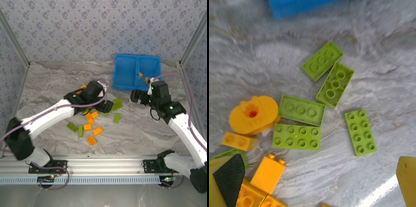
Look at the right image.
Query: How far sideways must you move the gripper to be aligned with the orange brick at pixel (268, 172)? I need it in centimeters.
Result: 6.4 to the left
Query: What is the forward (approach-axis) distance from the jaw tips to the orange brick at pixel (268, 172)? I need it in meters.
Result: 0.094
